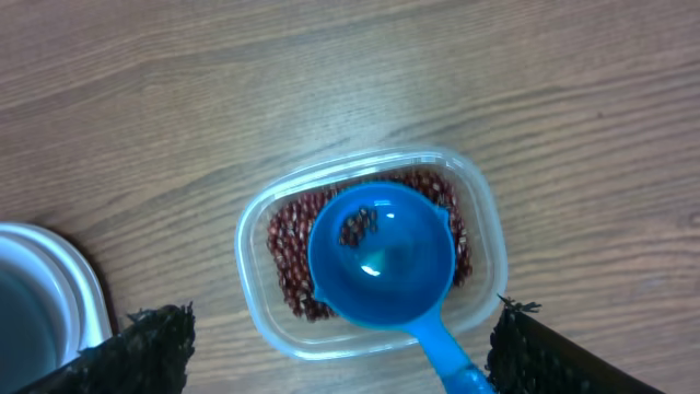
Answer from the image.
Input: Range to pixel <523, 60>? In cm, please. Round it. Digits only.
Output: 27
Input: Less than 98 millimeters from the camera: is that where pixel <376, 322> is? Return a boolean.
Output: false
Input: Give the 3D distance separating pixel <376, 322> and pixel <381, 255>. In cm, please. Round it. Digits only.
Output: 5
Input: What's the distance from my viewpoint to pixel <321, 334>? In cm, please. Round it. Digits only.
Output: 24
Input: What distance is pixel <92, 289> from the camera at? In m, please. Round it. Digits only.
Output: 0.28
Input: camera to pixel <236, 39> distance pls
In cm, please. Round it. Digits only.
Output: 29
